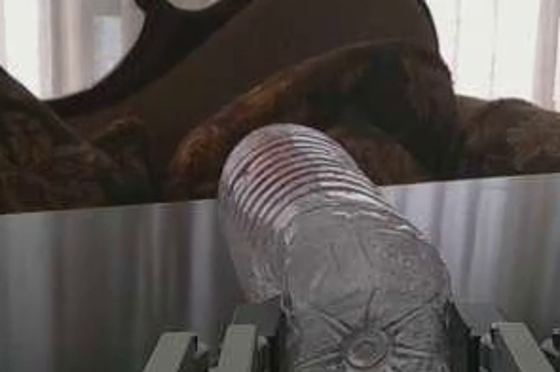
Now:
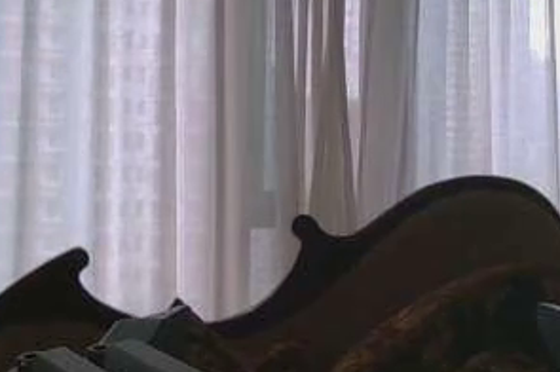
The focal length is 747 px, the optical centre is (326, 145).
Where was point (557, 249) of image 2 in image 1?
[418, 29]
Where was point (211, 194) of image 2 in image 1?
out of view
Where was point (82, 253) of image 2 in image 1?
out of view
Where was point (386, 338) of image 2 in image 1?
[237, 113]
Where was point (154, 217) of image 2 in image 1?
out of view
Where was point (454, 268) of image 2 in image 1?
[312, 46]
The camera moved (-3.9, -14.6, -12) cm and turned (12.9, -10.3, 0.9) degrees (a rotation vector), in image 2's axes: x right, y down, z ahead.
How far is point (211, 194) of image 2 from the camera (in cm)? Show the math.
Same point in image 1: out of view, so can't triangulate
Depth ≈ 236.7 cm
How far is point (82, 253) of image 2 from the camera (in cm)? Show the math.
Same point in image 1: out of view, so can't triangulate
Depth ≈ 169.9 cm
